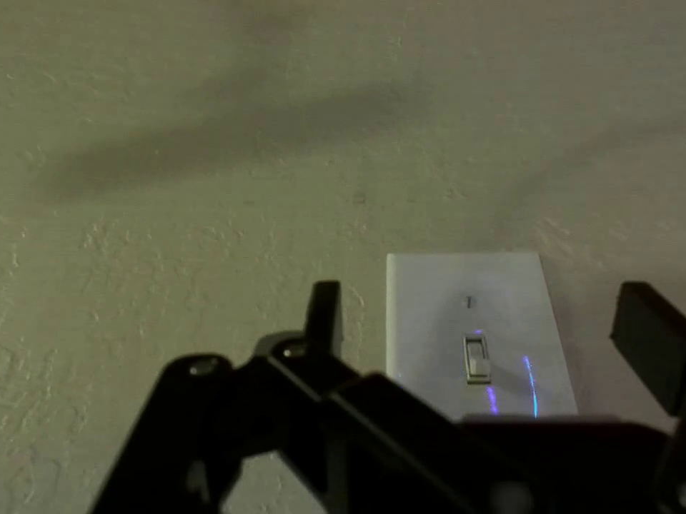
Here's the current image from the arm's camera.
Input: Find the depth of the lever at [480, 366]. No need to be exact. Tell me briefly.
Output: 0.23 m.
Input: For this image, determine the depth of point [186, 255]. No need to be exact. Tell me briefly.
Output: Its depth is about 0.29 m.
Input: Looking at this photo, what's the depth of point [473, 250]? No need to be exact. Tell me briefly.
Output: It's about 0.28 m away.
